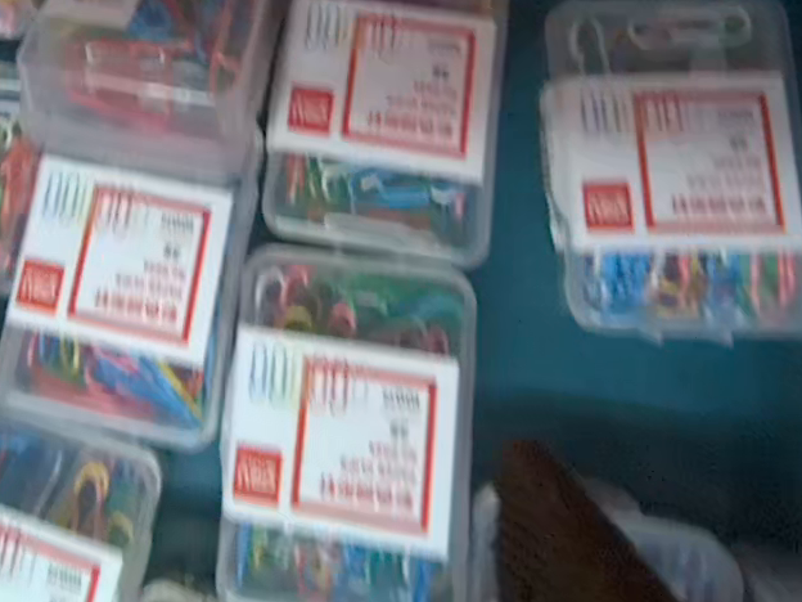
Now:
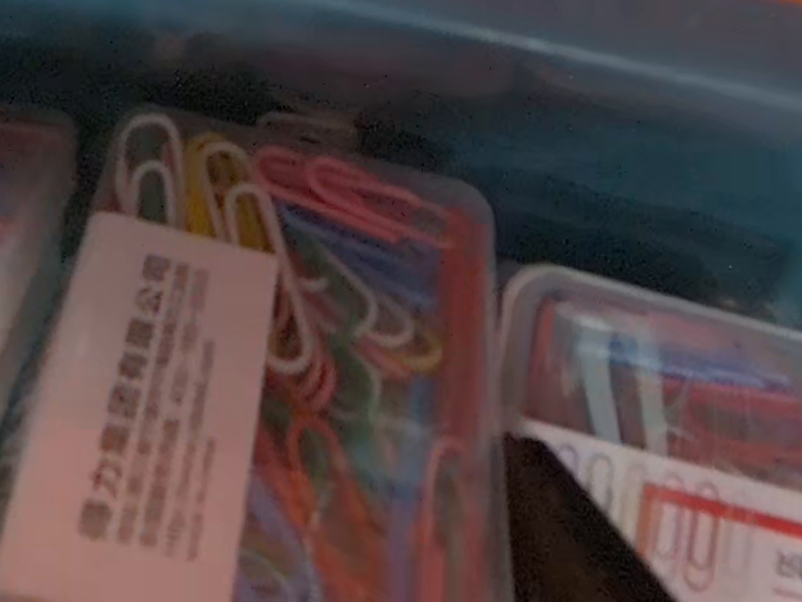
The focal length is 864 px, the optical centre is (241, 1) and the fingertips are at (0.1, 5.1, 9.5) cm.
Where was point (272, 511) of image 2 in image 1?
[158, 4]
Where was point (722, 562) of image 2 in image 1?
[398, 47]
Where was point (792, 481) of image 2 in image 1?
[438, 8]
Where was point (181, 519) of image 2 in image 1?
out of view
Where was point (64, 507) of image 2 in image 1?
out of view
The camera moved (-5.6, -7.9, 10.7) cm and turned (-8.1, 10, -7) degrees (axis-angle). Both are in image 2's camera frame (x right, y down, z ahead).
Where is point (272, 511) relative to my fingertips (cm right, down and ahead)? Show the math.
Same point in image 1: (158, 4)
Lens distortion: small
Corrected for the turn = (158, 4) rotated by (8.1, -10, 7) degrees = (8, -141)
Shift in y = -141 - 511 = -652 px
Pixels from centre = -141 - 1 = -142 px
Depth = (focal length * move down - pixels from centre * move ahead) / shift = (864 * (-7.9) - (-142) * 10.7) / (-652) = (-6825.6 - (-1519.4)) / (-652) = -5306.2 / (-652) = 8.1 cm
Right of the camera ≈ 0.3 cm
Down from the camera ≈ 4.5 cm
Offset = (right, down, depth) - fingertips = (0.3, 4.5, 8.1) - (0.1, 5.1, 9.5) = (0.2, -0.6, -1.4) cm
If I closed now, would that point be between the fingertips? maybe
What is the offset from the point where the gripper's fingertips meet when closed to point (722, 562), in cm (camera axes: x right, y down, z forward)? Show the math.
Same point in image 1: (398, 47)
Lens distortion: small
Corrected for the turn = (398, 47) rotated by (8.1, -10, 7) degrees = (247, -66)
Shift in y = -66 - 562 = -628 px
Pixels from centre = -66 - 1 = -67 px
Depth = (focal length * move down - pixels from centre * move ahead) / shift = (864 * (-7.9) - (-67) * 10.7) / (-628) = (-6825.6 - (-716.9)) / (-628) = -6108.7 / (-628) = 9.7 cm
Right of the camera ≈ 5.4 cm
Down from the camera ≈ 5.9 cm
Offset = (right, down, depth) - fingertips = (5.4, 5.9, 9.7) - (0.1, 5.1, 9.5) = (5.3, 0.8, 0.2) cm
If I closed now, would that point be between the fingertips? no
